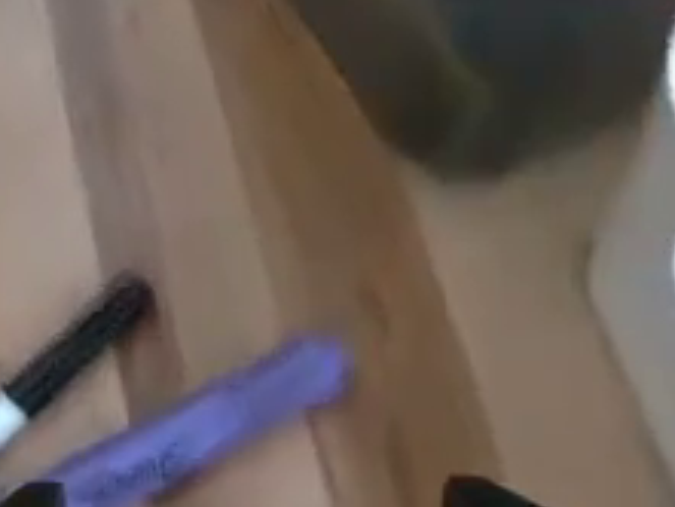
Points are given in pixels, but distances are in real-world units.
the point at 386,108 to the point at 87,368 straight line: 0.106 m
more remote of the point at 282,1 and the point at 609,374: The point at 282,1
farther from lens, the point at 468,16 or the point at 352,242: The point at 352,242
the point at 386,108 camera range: 0.276 m
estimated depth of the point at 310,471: 0.244 m
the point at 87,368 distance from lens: 0.252 m
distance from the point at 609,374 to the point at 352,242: 0.073 m
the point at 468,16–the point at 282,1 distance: 0.103 m
